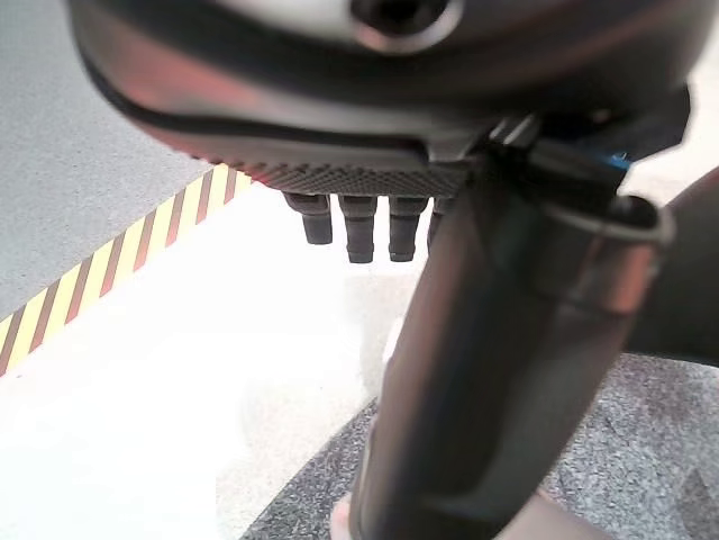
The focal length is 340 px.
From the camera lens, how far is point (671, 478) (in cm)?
45.8

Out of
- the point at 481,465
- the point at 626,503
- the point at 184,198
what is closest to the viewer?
the point at 481,465

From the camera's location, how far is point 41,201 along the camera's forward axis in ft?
1.908

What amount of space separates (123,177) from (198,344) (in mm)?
352

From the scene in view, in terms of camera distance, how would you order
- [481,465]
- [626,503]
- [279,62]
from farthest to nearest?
[626,503]
[481,465]
[279,62]

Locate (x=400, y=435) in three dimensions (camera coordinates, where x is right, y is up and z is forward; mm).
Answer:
(5, -33, 75)

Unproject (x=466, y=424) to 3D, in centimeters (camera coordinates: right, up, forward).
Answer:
(1.7, -2.7, 6.4)

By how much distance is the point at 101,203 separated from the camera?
23.06 inches

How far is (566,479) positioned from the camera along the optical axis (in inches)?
17.72

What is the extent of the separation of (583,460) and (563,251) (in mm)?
538

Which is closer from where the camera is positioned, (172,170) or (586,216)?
(586,216)

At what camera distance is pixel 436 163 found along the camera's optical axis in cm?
6.4

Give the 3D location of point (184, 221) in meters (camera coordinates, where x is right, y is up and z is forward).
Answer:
(-0.324, 0.106, 0.577)

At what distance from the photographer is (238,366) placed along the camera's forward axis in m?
0.495

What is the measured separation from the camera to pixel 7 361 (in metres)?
0.493

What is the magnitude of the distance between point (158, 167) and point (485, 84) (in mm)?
724

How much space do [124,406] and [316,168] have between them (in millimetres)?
558

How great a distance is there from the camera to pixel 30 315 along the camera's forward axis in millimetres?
517

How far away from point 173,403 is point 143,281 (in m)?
0.199

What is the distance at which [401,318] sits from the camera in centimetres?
53.5

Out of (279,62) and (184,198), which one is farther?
(184,198)

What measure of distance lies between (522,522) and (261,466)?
0.436 m

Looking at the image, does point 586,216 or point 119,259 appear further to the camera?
point 119,259
